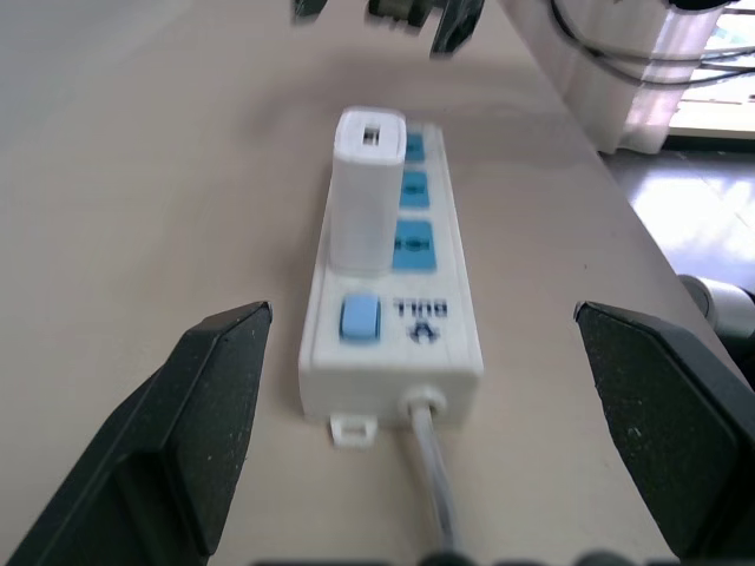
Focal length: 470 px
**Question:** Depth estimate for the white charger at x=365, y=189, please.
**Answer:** 14.0 cm

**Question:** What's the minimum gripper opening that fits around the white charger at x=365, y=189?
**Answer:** 2.2 cm

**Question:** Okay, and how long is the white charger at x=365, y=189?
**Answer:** 5.5 cm

